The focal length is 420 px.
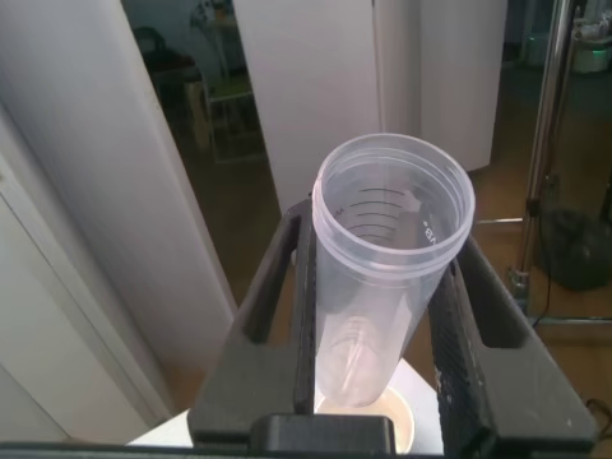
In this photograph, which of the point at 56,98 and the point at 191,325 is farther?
the point at 191,325

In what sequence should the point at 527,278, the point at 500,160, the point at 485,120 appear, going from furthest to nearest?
the point at 500,160
the point at 485,120
the point at 527,278

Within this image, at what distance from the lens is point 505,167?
1972 mm

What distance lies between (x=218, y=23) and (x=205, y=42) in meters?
0.153

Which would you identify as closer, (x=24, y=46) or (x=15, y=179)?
(x=15, y=179)

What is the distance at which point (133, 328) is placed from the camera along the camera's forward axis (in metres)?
1.194

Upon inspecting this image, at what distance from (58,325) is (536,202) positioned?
1.013 m

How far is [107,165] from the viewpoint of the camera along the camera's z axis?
89.4cm

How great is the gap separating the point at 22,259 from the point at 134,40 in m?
0.423

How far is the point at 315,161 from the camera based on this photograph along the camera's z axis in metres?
1.395

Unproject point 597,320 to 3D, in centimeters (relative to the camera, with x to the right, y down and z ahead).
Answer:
(82.5, 25.8, 110.5)

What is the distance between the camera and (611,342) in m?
1.166

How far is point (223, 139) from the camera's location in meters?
2.474

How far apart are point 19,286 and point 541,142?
1026mm

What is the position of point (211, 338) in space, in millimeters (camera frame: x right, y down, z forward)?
(-272, 316, 1215)

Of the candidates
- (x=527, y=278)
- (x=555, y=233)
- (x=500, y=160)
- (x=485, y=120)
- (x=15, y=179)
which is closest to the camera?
(x=15, y=179)

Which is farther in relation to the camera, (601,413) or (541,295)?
(541,295)

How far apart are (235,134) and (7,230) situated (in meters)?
1.821

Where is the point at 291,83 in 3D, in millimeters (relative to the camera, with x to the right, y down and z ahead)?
(-41, -430, 1230)

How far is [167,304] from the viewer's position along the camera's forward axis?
115.4 cm

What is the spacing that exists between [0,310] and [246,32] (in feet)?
2.767

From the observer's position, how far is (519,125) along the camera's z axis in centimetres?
229.8

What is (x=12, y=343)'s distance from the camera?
2.696ft
